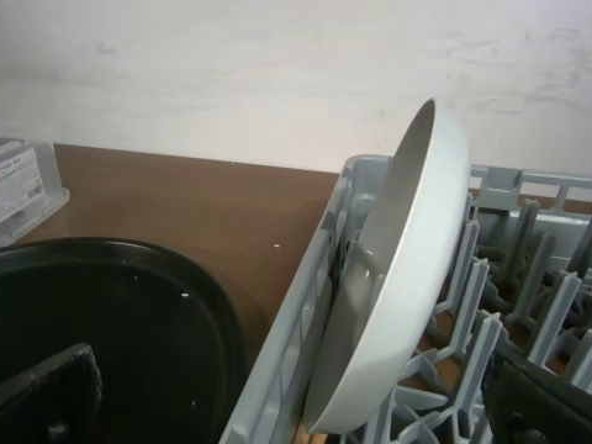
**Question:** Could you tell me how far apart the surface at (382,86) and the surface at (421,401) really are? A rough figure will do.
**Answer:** About 435 mm

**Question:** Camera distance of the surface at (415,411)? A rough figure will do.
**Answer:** About 258 mm

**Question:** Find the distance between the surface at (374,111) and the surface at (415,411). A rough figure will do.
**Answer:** About 434 mm

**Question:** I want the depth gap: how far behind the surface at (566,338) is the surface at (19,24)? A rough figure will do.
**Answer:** About 350 mm

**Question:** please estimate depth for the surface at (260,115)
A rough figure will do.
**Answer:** About 632 mm

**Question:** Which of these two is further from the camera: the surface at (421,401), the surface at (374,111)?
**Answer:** The surface at (374,111)

